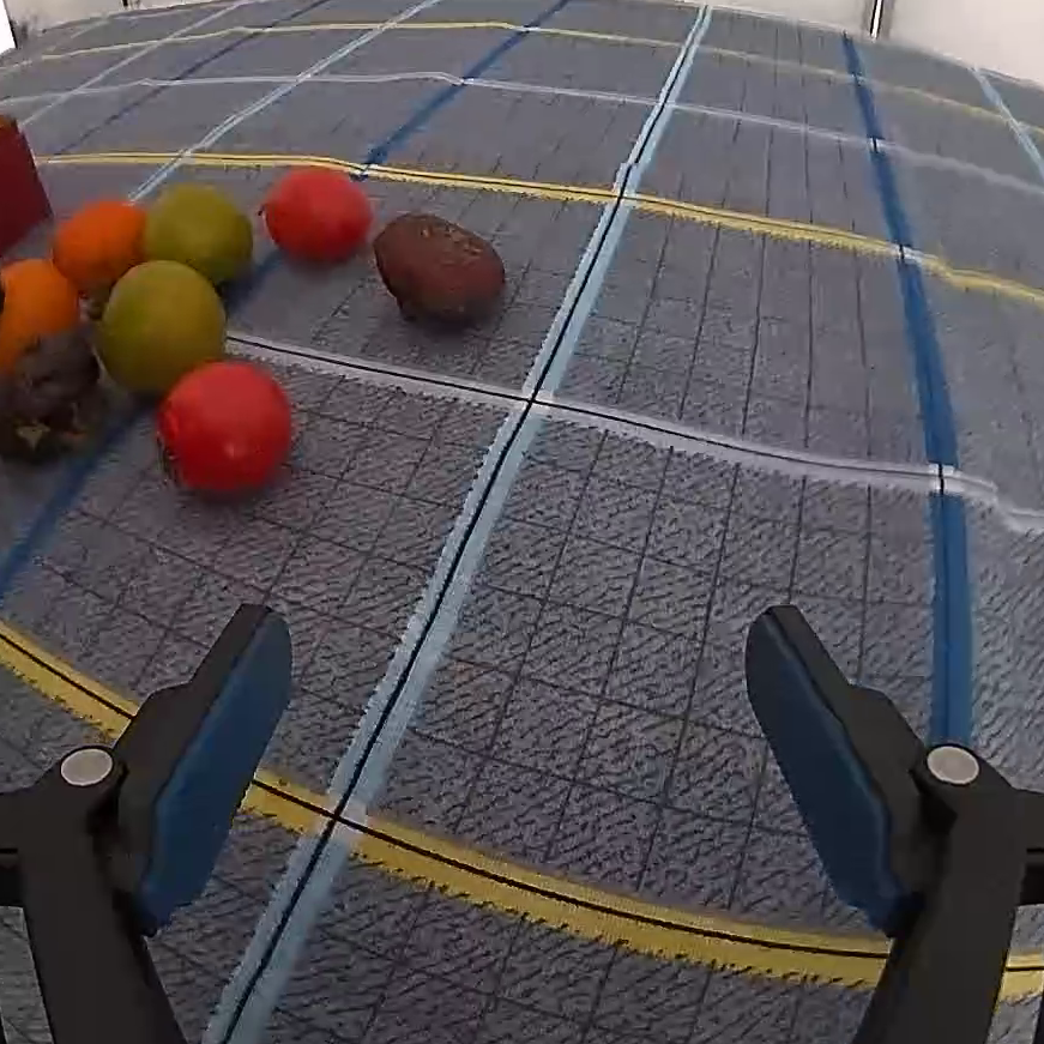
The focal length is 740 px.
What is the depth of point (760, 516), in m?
0.157
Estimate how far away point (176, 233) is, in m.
0.204
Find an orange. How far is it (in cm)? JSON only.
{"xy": [38, 302], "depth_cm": 19.5}
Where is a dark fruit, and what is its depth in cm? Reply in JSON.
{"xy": [445, 275], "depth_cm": 19.2}
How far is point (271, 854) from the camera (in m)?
0.108
